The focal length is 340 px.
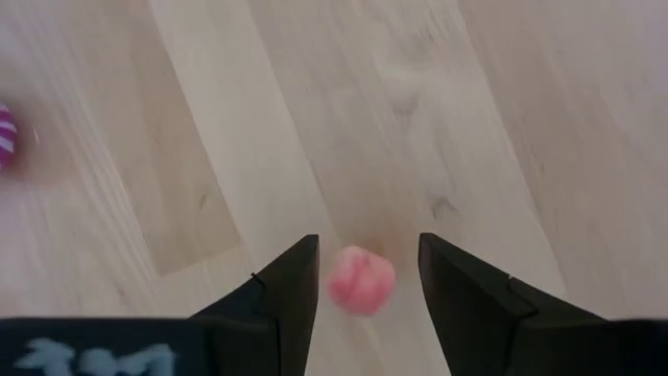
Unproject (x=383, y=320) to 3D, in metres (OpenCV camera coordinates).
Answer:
(0.023, 0.064, 0.165)

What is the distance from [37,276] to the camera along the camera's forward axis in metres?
0.176

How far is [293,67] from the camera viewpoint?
165mm

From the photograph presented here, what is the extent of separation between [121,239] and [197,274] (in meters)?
0.044

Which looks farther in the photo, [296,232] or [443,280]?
[296,232]

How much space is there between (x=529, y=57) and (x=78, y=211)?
0.778 feet

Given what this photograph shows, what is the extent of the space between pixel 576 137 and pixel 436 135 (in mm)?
65

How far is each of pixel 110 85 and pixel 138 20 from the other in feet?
0.117

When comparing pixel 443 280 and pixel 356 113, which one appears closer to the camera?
pixel 443 280

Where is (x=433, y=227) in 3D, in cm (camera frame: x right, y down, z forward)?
(4.7, 1.8, 16.3)

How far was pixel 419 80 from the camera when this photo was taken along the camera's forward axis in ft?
0.529

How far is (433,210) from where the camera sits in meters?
0.163

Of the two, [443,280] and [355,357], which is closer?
[443,280]

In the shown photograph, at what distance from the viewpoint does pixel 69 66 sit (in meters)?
0.172

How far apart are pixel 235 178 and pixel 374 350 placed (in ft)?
0.360

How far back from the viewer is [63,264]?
175 mm

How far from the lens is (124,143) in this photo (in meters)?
0.171

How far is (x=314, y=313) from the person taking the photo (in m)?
0.092

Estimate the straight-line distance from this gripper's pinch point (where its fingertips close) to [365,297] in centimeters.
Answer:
4.0

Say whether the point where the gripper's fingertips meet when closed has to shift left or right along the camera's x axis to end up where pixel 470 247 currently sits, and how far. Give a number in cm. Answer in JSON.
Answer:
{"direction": "right", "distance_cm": 5.4}

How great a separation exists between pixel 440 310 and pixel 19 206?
8.44 inches

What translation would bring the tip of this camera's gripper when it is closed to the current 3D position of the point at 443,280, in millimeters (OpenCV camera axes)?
(16, 4, -25)

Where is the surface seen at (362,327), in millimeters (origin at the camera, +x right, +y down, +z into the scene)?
(13, 67, 166)

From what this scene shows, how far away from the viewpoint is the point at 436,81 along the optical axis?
16.1 centimetres

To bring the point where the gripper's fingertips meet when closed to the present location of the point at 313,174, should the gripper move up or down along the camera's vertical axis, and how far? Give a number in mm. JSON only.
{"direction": "up", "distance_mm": 26}
